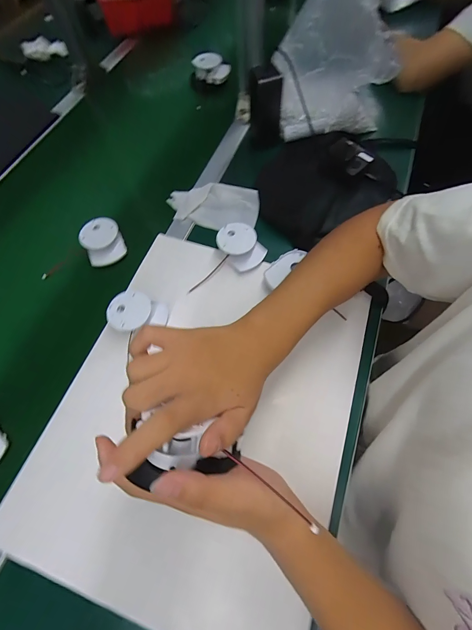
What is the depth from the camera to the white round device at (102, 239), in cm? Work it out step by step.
Edges: (92, 219), (111, 265)
Physical size parallel to the image plane ≈ 8.6 cm
Size in the image = √((111 - 92)² + (265 - 219)²) = 50 px
Focal length ≈ 300 px
Distance from the camera = focal length × physical size / size in the image = 300 × 8.6 / 50 = 51.6 cm
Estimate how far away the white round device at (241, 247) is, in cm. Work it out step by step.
Edges: (226, 225), (257, 266)
Physical size parallel to the image plane ≈ 8.6 cm
Size in the image = √((257 - 226)² + (266 - 225)²) = 51 px
Distance from the camera = focal length × physical size / size in the image = 300 × 8.6 / 51 = 50.6 cm
